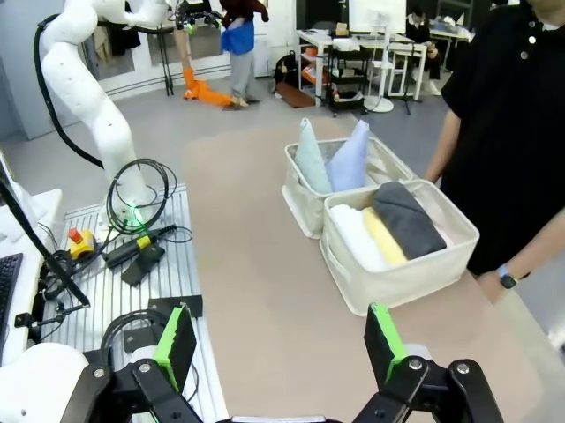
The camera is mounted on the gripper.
Operator: For this image, determine the depth of the point at (x=216, y=50). Give it in meters.
Robot: Approximately 3.923 m
Operator: Tell me if the point at (x=234, y=331) is nearer to the camera than 0.2 m.
Robot: No
Operator: I want to know how far the point at (x=389, y=352) is from the camera. Give it in meters.
Robot: Approximately 0.099 m
Operator: Okay, how far behind the point at (x=439, y=336) does the point at (x=365, y=33) sit? Give it in meters.
Robot: Approximately 2.431 m
Operator: Can you measure the point at (x=439, y=336) to the point at (x=365, y=33)? Give it in meters.
Robot: Approximately 3.352 m
Operator: Is the point at (x=386, y=300) nearer to the camera than the point at (x=178, y=72), or the other way round?
Robot: The point at (x=386, y=300)
Operator: Checking: how far is the point at (x=386, y=300) from the point at (x=234, y=331)? Give it in meters.
Robot: Approximately 0.299 m
Operator: What's the straight distance from the point at (x=216, y=50) over to the point at (x=178, y=72)? Give it in meters.
Robot: Approximately 0.618 m
